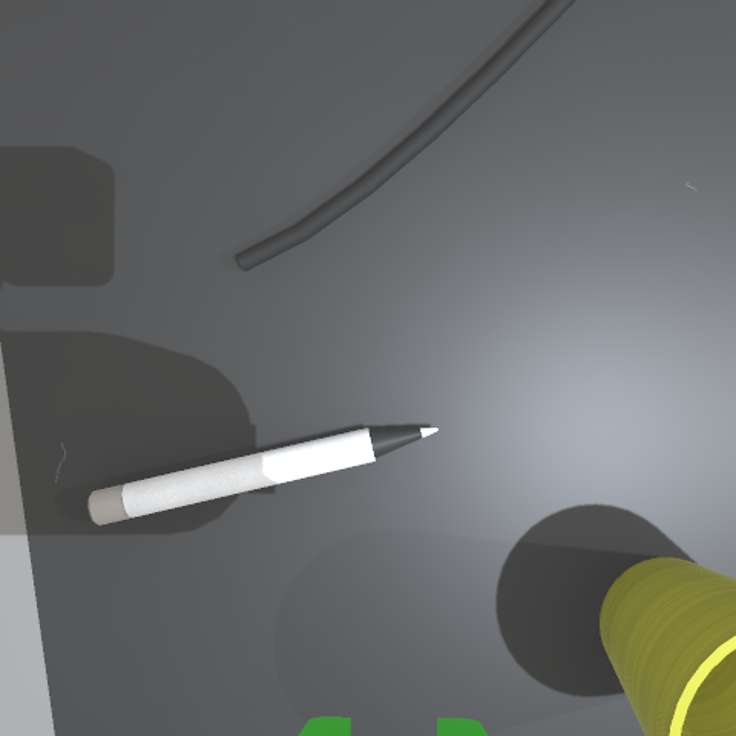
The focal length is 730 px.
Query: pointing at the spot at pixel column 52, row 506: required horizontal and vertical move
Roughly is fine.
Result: Left by 125 millimetres, up by 8 millimetres.
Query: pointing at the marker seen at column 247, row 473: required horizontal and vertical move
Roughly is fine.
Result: Left by 52 millimetres, up by 22 millimetres.
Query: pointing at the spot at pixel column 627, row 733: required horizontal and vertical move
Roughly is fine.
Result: Right by 88 millimetres, down by 81 millimetres.
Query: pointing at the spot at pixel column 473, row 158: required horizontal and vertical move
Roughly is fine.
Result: Right by 28 millimetres, up by 135 millimetres.
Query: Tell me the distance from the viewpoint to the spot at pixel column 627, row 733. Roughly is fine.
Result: About 278 millimetres.
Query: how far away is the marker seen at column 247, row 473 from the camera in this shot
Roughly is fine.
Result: About 256 millimetres.
